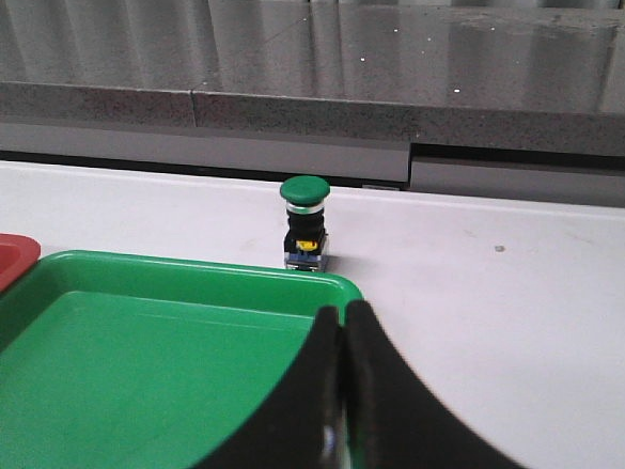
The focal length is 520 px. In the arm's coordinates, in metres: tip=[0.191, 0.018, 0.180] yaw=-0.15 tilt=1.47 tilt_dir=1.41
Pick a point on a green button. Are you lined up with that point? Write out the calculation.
Green button: at (305, 222)
Spot straight below the gripper: below the picture
Gap right in the picture ~ -0.029 m
Gap up in the picture ~ 0.258 m
Picture right, in the arm's axes = (cos(yaw), sin(yaw)) = (cos(-0.15), sin(-0.15)) = (0.989, -0.149)
Picture up, in the arm's axes = (-sin(yaw), cos(yaw)) = (0.149, 0.989)
Move = gap right * picture right + gap up * picture up = -0.029 * (0.989, -0.149) + 0.258 * (0.149, 0.989) = (0.010, 0.259) m
Goal = tip + move = (0.191, 0.018) + (0.010, 0.259) = (0.201, 0.277) m
Distance to move = sqrt(0.010**2 + 0.259**2) = 0.259 m
Lined up (within 0.02 m)? 0.259 >= 0.02, so no
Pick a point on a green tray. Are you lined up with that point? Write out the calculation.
Green tray: at (161, 362)
Spot straight below the gripper: below the picture
Gap right in the picture ~ -0.118 m
Gap up in the picture ~ 0.169 m
Picture right, in the arm's axes = (cos(yaw), sin(yaw)) = (cos(-0.15), sin(-0.15)) = (0.989, -0.149)
Picture up, in the arm's axes = (-sin(yaw), cos(yaw)) = (0.149, 0.989)
Move = gap right * picture right + gap up * picture up = -0.118 * (0.989, -0.149) + 0.169 * (0.149, 0.989) = (-0.092, 0.185) m
Goal = tip + move = (0.191, 0.018) + (-0.092, 0.185) = (0.099, 0.203) m
Distance to move = sqrt((-0.092)**2 + 0.185**2) = 0.207 m
Lined up (within 0.02 m)? 0.207 >= 0.02, so no
